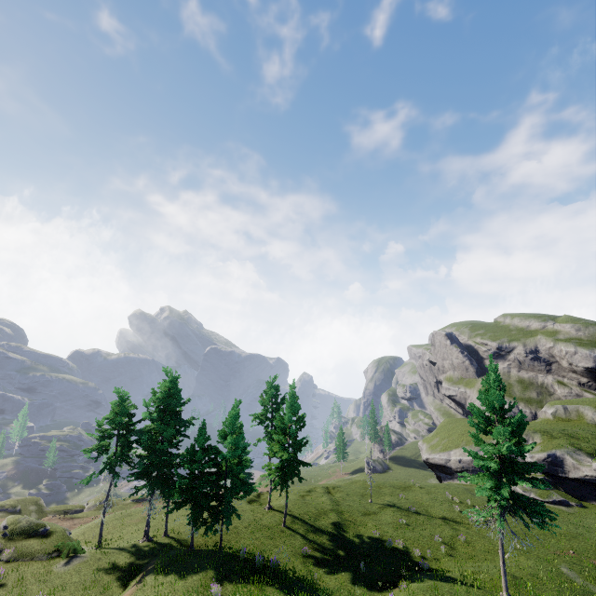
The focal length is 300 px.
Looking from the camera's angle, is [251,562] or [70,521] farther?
[70,521]

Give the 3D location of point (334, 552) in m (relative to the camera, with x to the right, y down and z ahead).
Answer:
(3.15, 21.82, 25.53)

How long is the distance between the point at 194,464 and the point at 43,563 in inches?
452

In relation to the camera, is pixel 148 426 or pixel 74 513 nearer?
pixel 148 426

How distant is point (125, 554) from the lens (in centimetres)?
2233

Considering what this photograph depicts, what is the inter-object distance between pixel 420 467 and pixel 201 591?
228 feet

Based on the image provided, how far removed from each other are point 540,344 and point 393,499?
164ft

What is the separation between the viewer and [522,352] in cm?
6391

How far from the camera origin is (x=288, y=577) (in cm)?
1788

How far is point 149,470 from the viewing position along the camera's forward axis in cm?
2497

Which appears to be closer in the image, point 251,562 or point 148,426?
point 251,562

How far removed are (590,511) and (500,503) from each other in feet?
88.9

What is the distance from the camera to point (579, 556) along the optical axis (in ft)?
86.0

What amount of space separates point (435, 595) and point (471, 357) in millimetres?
64503

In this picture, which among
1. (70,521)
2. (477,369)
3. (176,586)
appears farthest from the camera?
(477,369)

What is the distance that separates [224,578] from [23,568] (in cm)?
1467

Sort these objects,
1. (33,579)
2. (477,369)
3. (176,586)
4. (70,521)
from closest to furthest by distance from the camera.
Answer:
(176,586), (33,579), (70,521), (477,369)

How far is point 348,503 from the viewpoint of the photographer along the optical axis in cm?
3434

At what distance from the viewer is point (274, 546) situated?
2545cm

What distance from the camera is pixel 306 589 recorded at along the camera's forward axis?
17.6m

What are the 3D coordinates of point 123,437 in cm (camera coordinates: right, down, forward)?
(-1511, 1204, 2578)

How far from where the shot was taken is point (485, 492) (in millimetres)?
19828

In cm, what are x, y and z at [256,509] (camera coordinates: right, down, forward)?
(-440, 2248, 3162)
